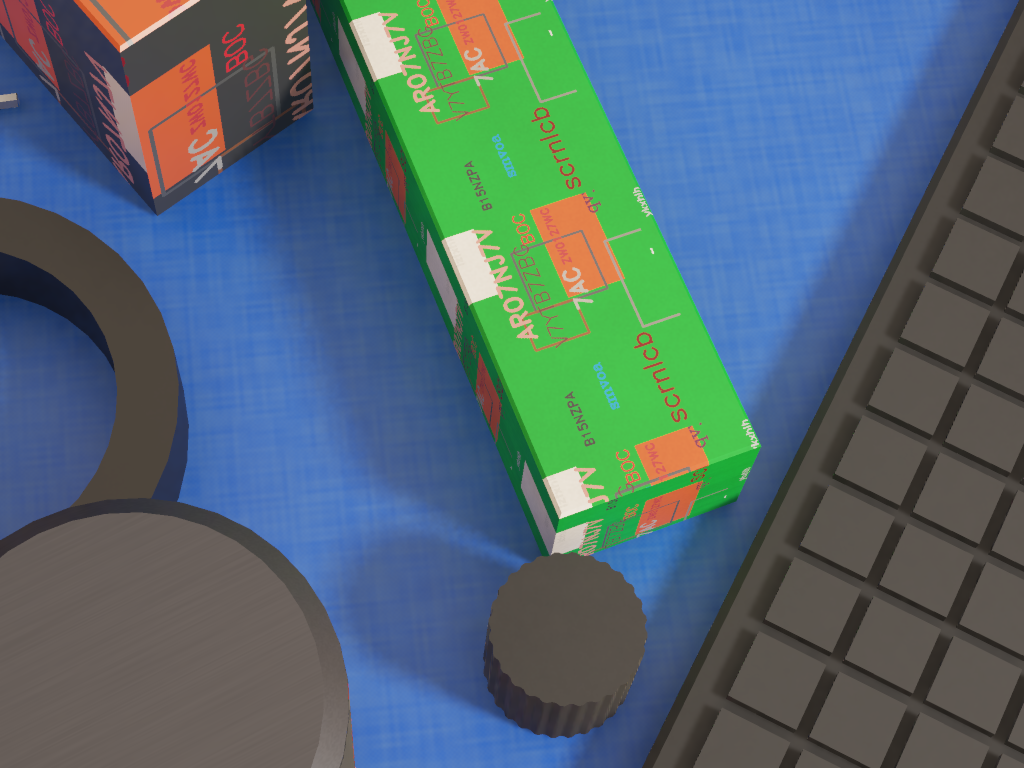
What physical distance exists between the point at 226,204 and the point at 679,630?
0.149 metres

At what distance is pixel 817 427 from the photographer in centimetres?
46.7

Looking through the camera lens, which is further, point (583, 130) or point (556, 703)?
point (583, 130)

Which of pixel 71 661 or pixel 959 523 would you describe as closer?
pixel 71 661

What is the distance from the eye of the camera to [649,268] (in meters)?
0.454

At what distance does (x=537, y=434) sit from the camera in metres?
0.438

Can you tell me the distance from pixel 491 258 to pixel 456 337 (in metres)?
0.030

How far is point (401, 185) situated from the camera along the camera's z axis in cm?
48.0

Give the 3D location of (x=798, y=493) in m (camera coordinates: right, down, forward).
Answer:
(0.064, 0.024, 0.460)

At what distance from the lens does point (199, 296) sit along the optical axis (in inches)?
19.14

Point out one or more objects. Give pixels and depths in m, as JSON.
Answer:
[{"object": "cap", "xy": [563, 644], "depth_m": 0.428}]

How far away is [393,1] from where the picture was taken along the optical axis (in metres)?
0.478

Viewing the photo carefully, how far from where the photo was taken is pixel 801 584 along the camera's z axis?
0.448 metres

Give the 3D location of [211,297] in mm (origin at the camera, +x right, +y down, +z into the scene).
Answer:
(-71, -20, 486)

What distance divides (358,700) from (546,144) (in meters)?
0.131

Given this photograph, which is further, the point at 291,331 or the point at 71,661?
the point at 291,331

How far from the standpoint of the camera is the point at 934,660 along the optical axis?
446 millimetres

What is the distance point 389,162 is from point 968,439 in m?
0.148
